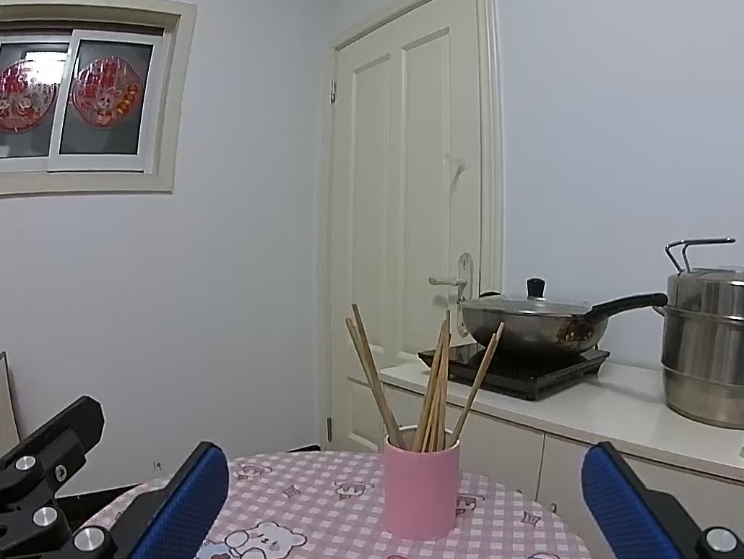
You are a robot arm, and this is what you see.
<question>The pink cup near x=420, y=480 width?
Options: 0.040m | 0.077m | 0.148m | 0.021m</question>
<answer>0.077m</answer>
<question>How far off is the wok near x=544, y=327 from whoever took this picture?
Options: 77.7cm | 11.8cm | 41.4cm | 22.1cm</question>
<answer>77.7cm</answer>
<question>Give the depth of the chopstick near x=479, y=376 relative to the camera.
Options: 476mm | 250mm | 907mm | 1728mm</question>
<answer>476mm</answer>
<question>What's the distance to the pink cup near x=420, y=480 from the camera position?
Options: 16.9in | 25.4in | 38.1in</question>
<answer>16.9in</answer>
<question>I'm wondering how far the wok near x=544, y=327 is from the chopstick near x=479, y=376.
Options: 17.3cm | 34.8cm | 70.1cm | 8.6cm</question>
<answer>34.8cm</answer>
